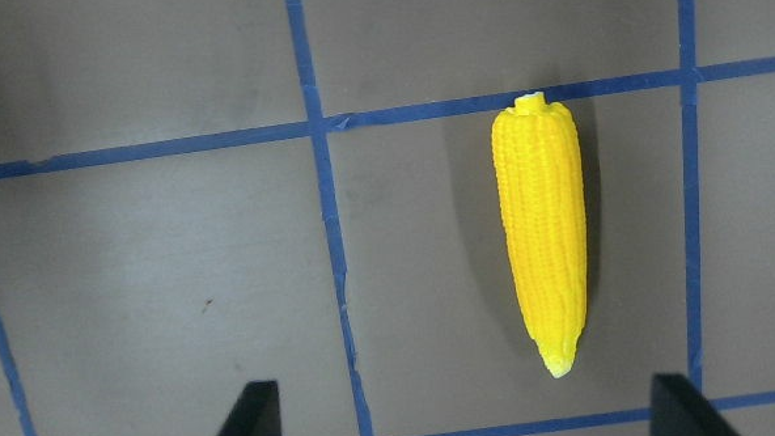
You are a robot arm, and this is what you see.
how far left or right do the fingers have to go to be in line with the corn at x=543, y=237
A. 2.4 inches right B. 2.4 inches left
A
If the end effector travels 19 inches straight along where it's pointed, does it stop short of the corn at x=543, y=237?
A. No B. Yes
A
